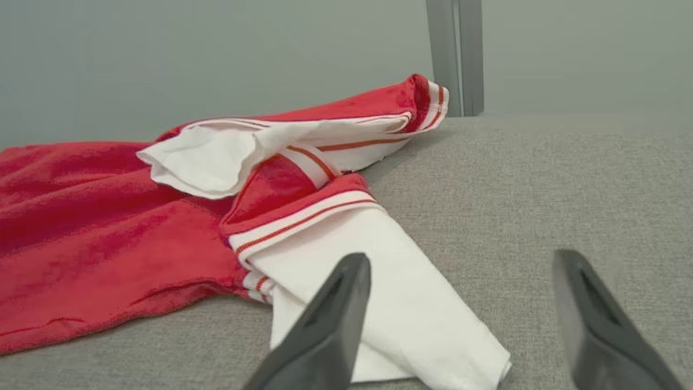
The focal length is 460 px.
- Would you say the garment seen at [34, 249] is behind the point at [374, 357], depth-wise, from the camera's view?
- yes
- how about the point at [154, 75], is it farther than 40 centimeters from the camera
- yes
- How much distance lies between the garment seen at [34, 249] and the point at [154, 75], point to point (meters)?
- 0.590 meters
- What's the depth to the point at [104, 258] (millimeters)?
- 281 millimeters
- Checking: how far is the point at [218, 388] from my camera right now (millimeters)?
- 203 millimeters
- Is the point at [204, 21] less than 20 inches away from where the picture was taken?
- no
